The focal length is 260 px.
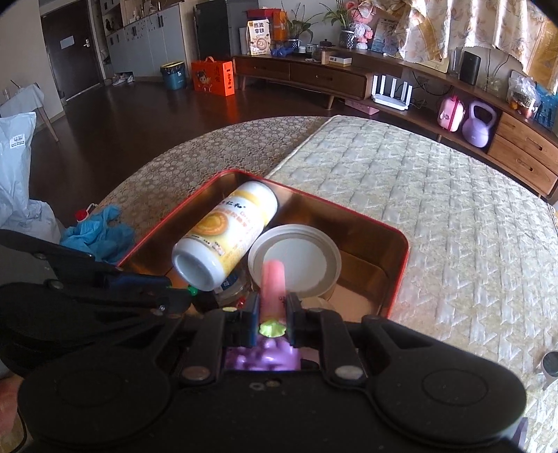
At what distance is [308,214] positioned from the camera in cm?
23.1

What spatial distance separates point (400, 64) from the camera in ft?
3.74

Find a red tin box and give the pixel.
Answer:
[400,268]

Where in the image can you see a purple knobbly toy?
(262, 359)

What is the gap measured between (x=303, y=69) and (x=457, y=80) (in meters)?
1.03

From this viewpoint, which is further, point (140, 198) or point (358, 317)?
point (140, 198)

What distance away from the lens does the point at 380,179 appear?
0.33 m

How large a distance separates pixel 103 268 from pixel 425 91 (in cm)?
191.9

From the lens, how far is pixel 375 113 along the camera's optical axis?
1613 mm

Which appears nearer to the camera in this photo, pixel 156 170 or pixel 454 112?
pixel 156 170

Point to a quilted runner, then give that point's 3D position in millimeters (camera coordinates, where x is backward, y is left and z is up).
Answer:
(435, 208), at (-291, -211, 38)

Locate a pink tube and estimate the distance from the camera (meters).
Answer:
(274, 289), 0.143 meters

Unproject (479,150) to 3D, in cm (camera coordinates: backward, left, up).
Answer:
(-106.6, -116.5, 49.8)

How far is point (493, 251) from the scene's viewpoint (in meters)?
0.24

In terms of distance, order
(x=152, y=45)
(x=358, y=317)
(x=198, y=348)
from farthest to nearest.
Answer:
(x=152, y=45), (x=358, y=317), (x=198, y=348)

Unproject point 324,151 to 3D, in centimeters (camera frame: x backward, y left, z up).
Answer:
(-37.3, -7.7, 13.0)

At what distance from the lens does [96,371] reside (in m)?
0.05

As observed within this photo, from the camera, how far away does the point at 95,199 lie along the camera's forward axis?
1.17 m

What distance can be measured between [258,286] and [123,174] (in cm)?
144.8

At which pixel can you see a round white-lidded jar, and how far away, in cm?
[296,258], 21.5 cm

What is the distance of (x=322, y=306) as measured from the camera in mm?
159

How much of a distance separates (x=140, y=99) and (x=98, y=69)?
8.424 feet
